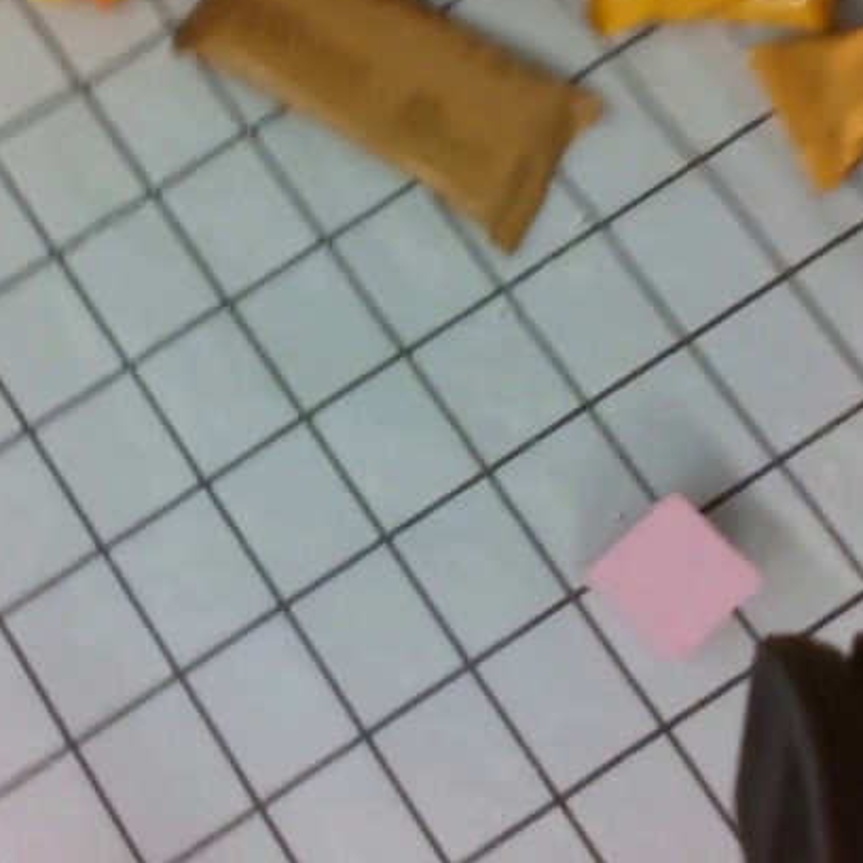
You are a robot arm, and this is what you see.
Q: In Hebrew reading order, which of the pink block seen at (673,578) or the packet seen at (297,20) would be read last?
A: The packet
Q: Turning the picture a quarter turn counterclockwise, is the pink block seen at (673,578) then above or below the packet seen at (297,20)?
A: Above
